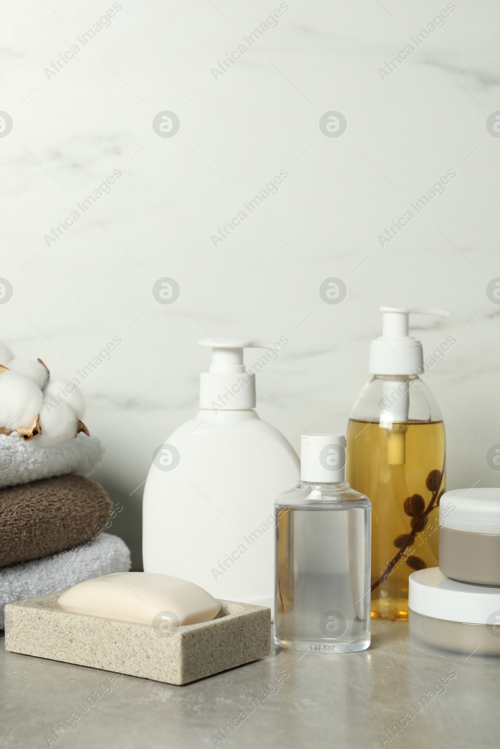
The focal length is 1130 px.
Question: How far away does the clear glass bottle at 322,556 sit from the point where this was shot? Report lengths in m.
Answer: 0.604 m

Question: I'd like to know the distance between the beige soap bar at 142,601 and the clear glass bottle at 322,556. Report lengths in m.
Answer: 0.103 m

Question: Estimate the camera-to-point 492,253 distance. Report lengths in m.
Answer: 0.749 m

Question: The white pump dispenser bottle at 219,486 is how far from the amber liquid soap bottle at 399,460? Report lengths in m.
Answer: 0.106 m

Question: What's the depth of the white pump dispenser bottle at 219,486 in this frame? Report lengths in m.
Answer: 0.646 m

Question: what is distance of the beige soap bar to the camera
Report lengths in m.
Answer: 0.561 m

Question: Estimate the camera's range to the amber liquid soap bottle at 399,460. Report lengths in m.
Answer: 0.658 m

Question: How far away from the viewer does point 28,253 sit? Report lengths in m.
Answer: 0.766 m

